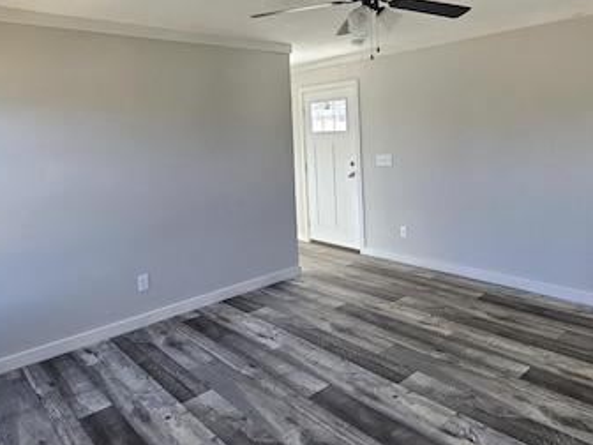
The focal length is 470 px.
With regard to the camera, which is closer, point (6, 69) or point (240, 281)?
point (6, 69)

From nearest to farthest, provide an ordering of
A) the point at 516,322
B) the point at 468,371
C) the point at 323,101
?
the point at 468,371 → the point at 516,322 → the point at 323,101

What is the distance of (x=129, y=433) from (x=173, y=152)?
2.09 meters

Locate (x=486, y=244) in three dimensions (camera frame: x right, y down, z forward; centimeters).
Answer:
(180, 18, 443)

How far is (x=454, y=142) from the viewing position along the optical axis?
446 cm

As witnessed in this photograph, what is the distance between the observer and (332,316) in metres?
3.90

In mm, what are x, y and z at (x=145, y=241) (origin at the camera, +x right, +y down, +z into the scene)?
(-1192, 115, 3855)

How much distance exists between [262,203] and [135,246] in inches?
49.7

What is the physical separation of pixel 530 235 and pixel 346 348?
6.55 feet

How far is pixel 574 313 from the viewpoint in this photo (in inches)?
145

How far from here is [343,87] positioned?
215 inches

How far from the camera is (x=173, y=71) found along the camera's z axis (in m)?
3.80

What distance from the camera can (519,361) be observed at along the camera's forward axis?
305 cm

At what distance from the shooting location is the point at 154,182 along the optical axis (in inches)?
151

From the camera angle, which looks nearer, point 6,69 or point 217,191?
point 6,69

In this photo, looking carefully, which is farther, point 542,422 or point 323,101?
point 323,101

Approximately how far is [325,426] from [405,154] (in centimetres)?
315

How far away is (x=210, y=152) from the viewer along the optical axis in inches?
162

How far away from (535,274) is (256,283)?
8.30 feet

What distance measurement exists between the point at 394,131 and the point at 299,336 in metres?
2.53

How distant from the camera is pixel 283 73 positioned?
14.9ft

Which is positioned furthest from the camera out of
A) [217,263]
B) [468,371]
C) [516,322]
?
[217,263]

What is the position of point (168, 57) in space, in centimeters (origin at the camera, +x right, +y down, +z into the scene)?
(-105, -137, 375)
